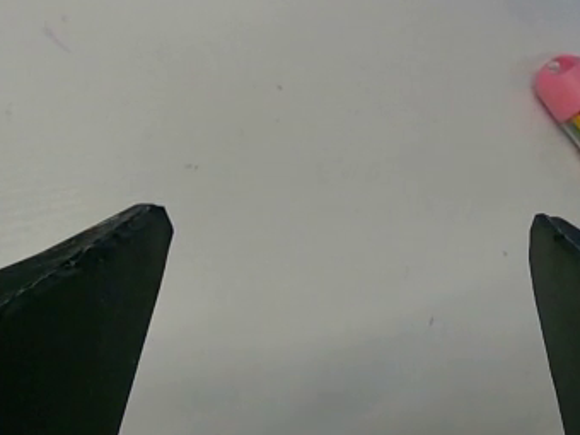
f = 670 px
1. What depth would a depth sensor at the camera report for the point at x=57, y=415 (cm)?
10.9
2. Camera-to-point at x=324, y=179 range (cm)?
42.8
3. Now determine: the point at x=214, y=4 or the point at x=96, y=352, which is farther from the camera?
point at x=214, y=4
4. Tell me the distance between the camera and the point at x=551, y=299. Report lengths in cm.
12.8
